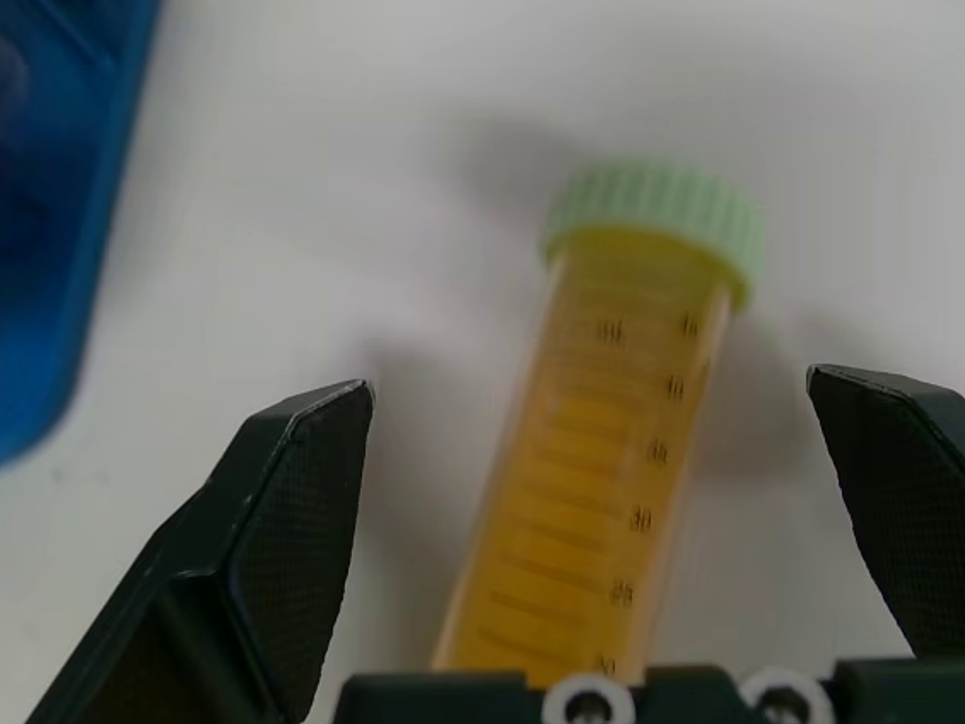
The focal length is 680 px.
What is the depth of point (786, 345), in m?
0.11
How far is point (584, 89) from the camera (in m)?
0.13
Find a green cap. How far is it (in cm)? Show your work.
Position in the image: (677, 202)
Edge pixels: (560, 198), (762, 247)
Apparent size = √((762 - 560)² + (247 - 198)²) = 208 px
Real size ≈ 3.2 cm
Depth = focal length × real size / apparent size = 680 × 3.2 / 208 = 10.5 cm
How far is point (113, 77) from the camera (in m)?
0.13
